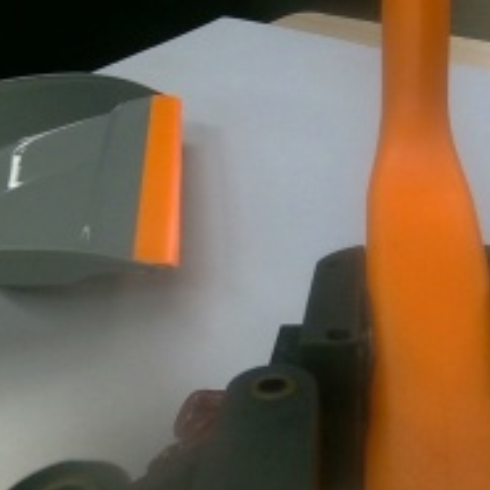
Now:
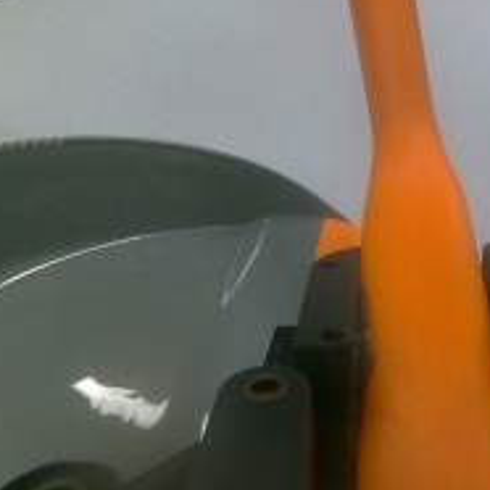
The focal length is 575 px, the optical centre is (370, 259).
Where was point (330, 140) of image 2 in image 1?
[230, 219]
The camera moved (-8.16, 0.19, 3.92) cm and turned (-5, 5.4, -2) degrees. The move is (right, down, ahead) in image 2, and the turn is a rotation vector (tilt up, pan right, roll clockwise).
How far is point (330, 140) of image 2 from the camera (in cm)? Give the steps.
Match in image 1: (230, 219)
Lens distortion: small
Without the rotation = (230, 219) rotated by (5, -5.4, 2) degrees = (172, 160)
Disparity in x = 172 − 330 = -158 px
Pixels from centre = 172 − 370 = -198 px
Depth = (focal length × move right − pixels from centre × move ahead) / disparity = (575 × (-8.16) − (-198) × 3.92) / (-158) = (-4692 − (-776.16)) / (-158) = -3915.84 / (-158) = 24.8 cm
